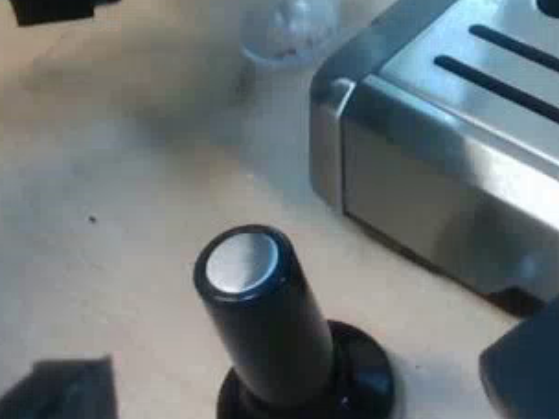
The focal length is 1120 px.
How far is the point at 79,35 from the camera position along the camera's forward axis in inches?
18.22

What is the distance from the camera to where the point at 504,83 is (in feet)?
0.99

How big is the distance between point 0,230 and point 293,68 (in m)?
0.12

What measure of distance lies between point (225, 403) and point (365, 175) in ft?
0.24

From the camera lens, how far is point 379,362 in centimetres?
30.7

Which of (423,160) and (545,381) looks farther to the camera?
(423,160)

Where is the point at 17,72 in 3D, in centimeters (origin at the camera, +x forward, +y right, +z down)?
(45.7, -10.2, -5.4)

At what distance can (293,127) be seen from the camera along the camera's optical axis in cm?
39.5

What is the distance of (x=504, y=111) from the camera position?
11.54 inches

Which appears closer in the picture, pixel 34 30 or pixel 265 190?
pixel 265 190

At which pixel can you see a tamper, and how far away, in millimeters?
(293,372), 281 millimeters

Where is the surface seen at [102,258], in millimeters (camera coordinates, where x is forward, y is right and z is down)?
(378, -58, 16)

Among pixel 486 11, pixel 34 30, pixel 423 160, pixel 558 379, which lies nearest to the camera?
pixel 558 379

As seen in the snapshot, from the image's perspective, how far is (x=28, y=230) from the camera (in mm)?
395

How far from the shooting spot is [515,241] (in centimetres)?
28.5

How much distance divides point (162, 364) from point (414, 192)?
94 millimetres

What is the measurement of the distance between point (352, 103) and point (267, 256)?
0.07 metres

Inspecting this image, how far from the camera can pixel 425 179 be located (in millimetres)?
301
